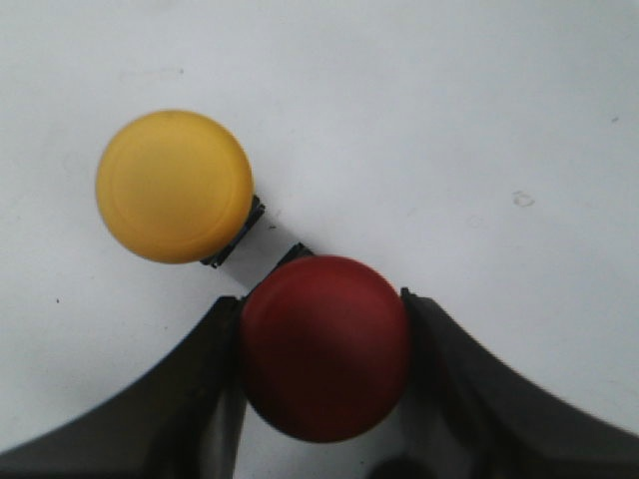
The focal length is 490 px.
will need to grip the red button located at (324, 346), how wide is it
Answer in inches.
Roughly 1.5 in.

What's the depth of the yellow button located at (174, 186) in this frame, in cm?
12.0 cm.

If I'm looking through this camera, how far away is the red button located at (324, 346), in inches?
About 4.1 in from the camera.

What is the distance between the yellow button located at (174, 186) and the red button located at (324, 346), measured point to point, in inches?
roughly 2.1 in

